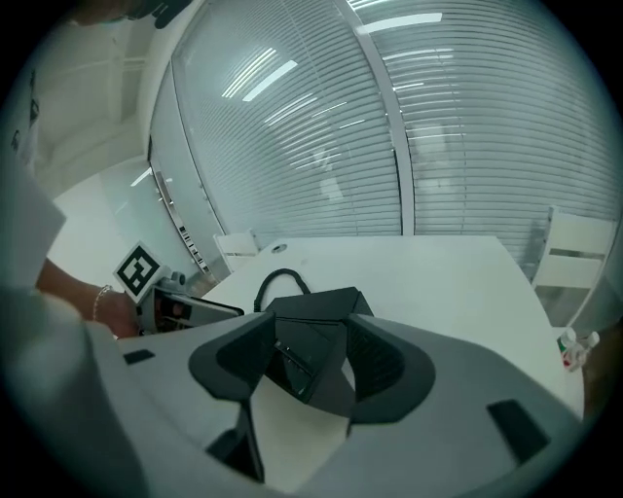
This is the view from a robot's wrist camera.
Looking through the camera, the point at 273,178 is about 56 centimeters away.
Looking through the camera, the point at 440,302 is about 20 centimeters away.
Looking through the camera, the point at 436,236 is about 34 centimeters away.
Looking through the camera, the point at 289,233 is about 68 centimeters away.
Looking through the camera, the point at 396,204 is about 40 centimeters away.
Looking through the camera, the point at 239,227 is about 86 centimeters away.
